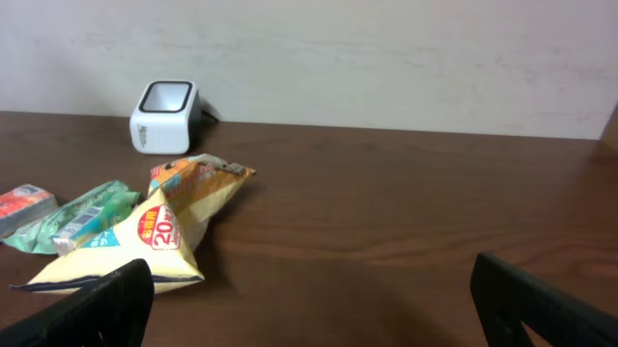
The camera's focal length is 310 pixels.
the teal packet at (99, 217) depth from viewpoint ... 0.289 meters.
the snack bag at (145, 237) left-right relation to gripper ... Left.
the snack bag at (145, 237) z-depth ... 0.229 meters.
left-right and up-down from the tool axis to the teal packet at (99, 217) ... Left 0.193 meters; down 0.087 meters.
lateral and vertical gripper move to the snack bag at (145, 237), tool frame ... Left 0.119 meters; down 0.068 meters.
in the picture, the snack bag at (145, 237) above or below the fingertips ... Above.
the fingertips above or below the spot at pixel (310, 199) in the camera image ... Below.
